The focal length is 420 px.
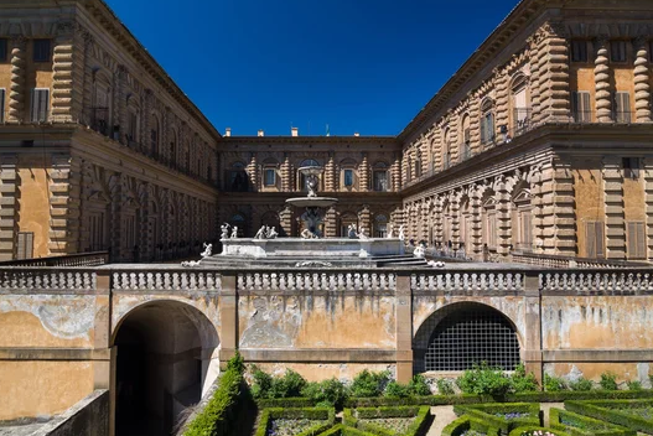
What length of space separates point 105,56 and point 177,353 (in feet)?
56.0

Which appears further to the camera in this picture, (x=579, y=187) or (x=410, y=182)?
(x=410, y=182)

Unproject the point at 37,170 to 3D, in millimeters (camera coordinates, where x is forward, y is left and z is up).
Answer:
(18173, 12883, 2127)

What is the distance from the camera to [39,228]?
18.2m

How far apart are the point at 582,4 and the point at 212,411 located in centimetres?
2321

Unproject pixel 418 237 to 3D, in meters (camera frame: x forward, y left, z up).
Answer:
(41.87, -9.07, -1.90)

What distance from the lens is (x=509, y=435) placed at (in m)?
8.77

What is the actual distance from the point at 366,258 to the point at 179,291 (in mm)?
7311

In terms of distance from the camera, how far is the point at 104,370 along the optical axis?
447 inches

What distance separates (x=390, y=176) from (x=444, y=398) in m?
39.7

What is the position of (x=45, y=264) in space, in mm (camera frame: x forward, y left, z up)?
(15433, 10617, -1753)

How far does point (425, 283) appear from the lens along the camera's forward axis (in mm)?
11598

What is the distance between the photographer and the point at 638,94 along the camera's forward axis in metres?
20.2

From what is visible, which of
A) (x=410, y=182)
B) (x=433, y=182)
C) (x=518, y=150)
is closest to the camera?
(x=518, y=150)

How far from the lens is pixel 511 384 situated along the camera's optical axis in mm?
10955

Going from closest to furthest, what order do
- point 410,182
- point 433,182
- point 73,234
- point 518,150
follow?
point 73,234 → point 518,150 → point 433,182 → point 410,182

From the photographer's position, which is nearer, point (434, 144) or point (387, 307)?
point (387, 307)

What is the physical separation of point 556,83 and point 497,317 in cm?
1332

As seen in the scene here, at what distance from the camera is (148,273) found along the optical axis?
11.6 metres

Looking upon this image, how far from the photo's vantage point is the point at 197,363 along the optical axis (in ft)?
48.2

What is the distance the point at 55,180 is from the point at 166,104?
15026mm

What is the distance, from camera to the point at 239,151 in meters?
48.0
